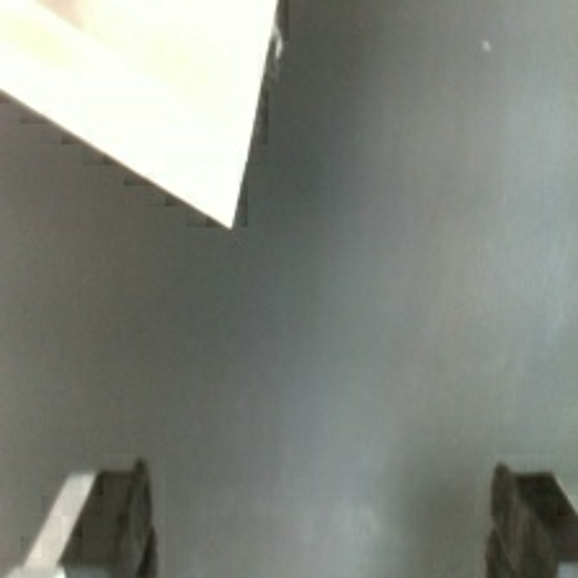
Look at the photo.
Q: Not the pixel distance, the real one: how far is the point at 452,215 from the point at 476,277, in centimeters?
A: about 1.6 centimeters
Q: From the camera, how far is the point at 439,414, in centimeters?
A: about 15.7 centimeters
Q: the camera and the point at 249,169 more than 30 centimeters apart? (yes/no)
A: no
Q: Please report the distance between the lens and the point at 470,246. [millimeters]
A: about 143 millimeters
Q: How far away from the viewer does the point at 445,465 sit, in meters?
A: about 0.161 meters
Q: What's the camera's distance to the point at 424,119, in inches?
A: about 5.3 inches
